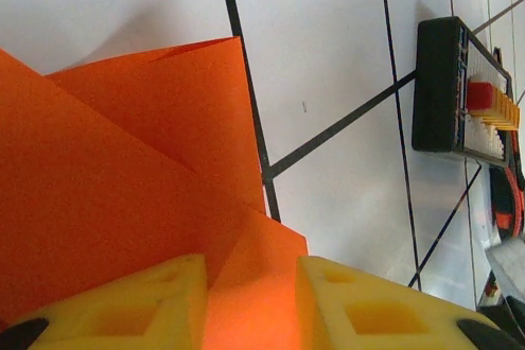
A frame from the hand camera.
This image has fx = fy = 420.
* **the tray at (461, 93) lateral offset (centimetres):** 11 right
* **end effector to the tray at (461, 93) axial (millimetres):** 126
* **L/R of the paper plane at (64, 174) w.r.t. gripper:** left
